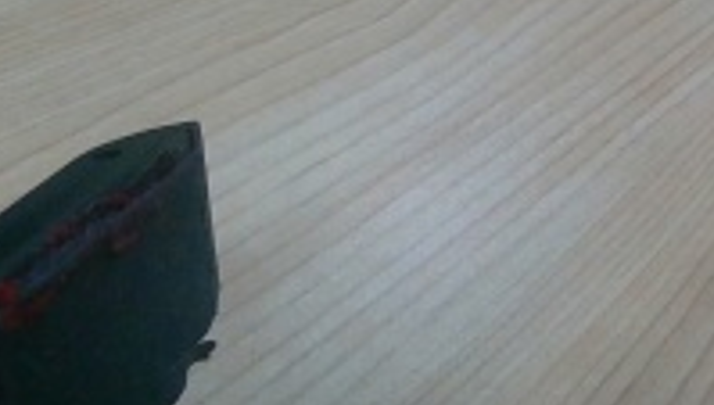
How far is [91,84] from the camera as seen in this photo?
0.18 metres

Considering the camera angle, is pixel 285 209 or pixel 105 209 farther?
pixel 285 209

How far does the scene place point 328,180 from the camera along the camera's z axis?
0.531ft

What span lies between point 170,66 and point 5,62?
0.03 m

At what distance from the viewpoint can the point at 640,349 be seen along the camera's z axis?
0.456ft

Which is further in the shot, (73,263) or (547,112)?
(547,112)

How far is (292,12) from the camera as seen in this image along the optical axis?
194mm

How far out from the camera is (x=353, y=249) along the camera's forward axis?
0.498ft

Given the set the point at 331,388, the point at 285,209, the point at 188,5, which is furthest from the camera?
the point at 188,5

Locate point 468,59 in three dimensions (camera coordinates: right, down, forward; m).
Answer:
(0.027, -0.035, 0.186)

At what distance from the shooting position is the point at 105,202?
0.246ft

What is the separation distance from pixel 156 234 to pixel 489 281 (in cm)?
8.1

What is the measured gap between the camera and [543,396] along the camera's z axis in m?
0.13

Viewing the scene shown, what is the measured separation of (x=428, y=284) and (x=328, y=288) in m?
0.02

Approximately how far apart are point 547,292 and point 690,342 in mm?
28

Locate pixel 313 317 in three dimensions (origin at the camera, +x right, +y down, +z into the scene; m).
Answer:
(-0.007, 0.020, 0.143)

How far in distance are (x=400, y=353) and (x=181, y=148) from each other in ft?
0.23

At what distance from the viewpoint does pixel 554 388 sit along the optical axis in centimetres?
13.5

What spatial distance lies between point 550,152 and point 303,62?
60mm

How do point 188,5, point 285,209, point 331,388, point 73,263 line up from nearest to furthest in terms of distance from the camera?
point 73,263
point 331,388
point 285,209
point 188,5

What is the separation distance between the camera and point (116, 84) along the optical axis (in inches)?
6.97

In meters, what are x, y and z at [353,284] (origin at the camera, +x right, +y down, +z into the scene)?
(0.000, 0.015, 0.147)

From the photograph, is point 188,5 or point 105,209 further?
point 188,5
